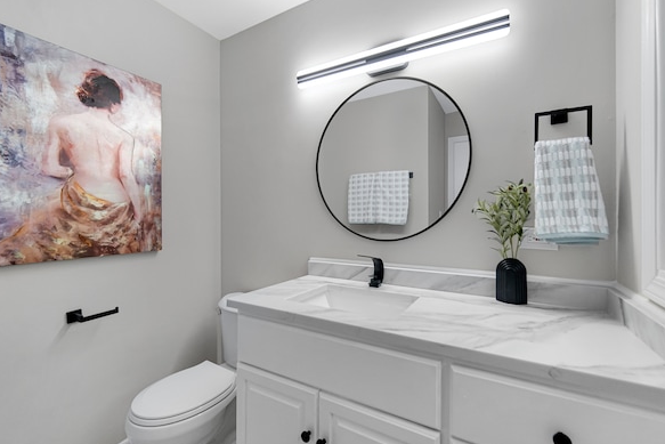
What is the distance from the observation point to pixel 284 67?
69.3 inches

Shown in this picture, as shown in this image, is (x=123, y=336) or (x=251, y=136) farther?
(x=251, y=136)

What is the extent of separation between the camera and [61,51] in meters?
1.32

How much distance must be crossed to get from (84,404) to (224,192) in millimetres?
1285

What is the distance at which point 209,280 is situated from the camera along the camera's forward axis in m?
2.01

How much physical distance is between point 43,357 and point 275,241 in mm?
1109

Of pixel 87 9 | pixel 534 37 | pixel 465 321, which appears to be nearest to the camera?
pixel 465 321

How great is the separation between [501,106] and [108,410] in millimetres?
2297

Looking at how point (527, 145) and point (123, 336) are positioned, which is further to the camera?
point (123, 336)

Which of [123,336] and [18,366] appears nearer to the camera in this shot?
[18,366]

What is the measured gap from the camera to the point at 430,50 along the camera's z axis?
1.28 meters

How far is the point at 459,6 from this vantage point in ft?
4.14

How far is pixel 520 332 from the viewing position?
813 mm

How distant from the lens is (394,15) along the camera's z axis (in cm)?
141

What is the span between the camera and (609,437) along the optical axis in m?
0.60

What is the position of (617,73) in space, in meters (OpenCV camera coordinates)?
(0.97, -0.51, 0.98)

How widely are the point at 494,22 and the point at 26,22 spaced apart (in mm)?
1871

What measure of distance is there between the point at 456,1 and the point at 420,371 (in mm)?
1466

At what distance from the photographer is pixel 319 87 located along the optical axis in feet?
5.39

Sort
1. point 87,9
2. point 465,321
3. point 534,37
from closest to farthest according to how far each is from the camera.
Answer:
point 465,321
point 534,37
point 87,9

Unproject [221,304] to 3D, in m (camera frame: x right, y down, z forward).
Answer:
(-0.63, 0.47, 1.73)

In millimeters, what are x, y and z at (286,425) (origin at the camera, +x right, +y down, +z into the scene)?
(-156, 702, 1039)

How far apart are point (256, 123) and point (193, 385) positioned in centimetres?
146
